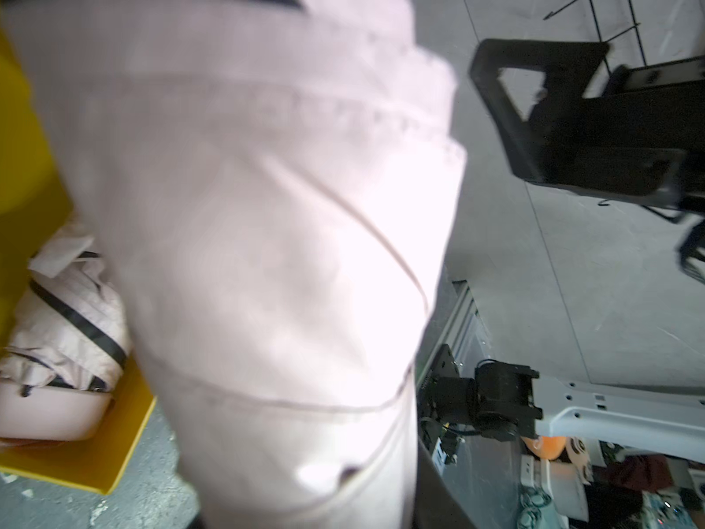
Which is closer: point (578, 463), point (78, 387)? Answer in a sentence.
It's point (78, 387).
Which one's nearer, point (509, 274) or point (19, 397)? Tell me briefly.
Point (19, 397), I think.
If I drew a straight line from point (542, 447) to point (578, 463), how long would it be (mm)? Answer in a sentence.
It comes to 109 millimeters.
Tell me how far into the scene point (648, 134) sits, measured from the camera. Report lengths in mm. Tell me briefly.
135 millimeters or so.
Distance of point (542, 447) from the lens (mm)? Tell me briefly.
Roughly 743 millimeters from the viewpoint.
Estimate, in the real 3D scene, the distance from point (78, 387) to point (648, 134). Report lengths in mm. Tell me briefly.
Roughly 307 millimeters in a straight line.
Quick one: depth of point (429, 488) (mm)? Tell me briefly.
Maybe 63 millimeters.
